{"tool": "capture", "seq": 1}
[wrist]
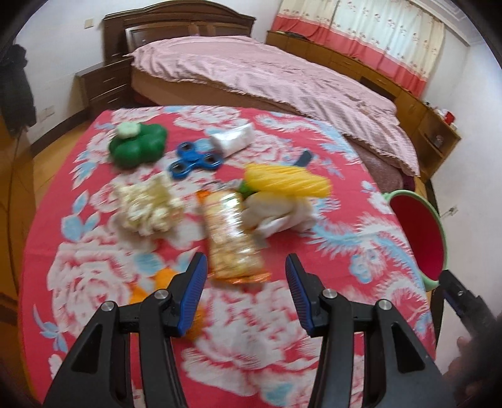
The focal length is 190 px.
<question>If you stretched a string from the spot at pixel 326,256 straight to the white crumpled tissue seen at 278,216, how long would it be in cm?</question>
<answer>I'd say 7.9 centimetres.</answer>
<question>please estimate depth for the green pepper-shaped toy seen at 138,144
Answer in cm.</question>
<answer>About 21.8 centimetres from the camera.</answer>
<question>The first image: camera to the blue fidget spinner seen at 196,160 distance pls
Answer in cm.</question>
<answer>Roughly 23.9 centimetres.</answer>
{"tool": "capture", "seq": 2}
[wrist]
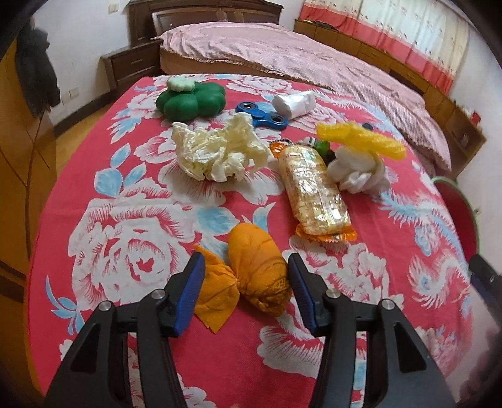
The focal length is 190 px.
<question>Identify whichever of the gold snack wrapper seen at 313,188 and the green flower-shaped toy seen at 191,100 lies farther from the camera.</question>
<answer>The green flower-shaped toy is farther.</answer>
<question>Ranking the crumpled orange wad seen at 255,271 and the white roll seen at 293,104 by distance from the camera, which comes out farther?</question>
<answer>The white roll is further.</answer>
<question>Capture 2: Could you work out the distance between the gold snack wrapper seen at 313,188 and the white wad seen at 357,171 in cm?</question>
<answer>Roughly 4.3 centimetres in a straight line.</answer>
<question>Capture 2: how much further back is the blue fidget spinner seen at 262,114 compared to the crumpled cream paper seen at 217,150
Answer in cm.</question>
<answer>Around 7.3 centimetres deeper.</answer>
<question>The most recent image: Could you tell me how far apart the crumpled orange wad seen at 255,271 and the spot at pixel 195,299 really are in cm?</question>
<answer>Straight line: 3.7 centimetres.</answer>
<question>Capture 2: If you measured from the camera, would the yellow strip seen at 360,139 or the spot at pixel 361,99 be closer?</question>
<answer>The yellow strip seen at 360,139 is in front.</answer>
